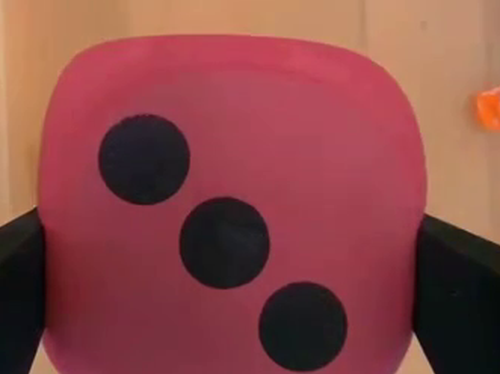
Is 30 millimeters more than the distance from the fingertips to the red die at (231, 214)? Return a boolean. True
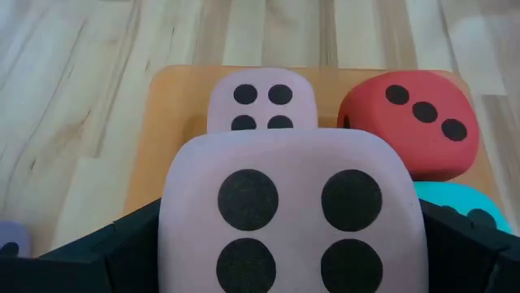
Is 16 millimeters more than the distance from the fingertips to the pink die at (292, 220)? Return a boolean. False
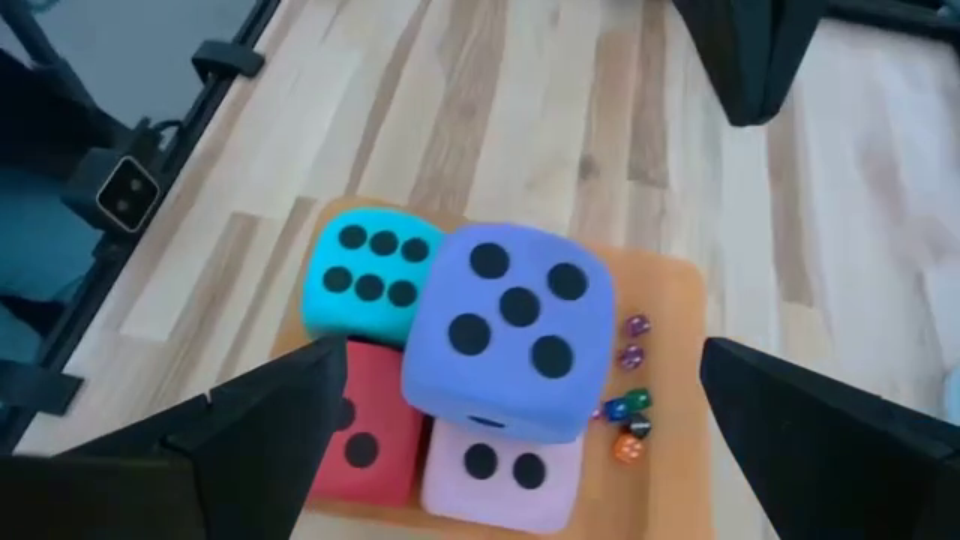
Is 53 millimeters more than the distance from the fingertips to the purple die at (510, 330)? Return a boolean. False
